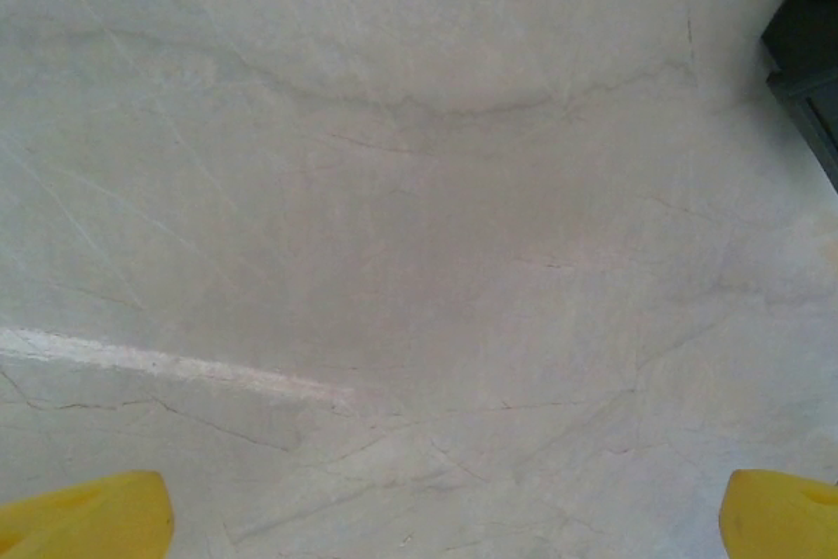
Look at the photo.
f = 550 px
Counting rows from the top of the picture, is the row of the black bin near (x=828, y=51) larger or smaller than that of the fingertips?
The row number is smaller for the black bin near (x=828, y=51).

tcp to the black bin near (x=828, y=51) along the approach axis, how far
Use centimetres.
Looks like 18 cm.

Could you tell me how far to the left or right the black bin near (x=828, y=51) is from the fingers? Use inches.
My estimate is 6 in to the right.

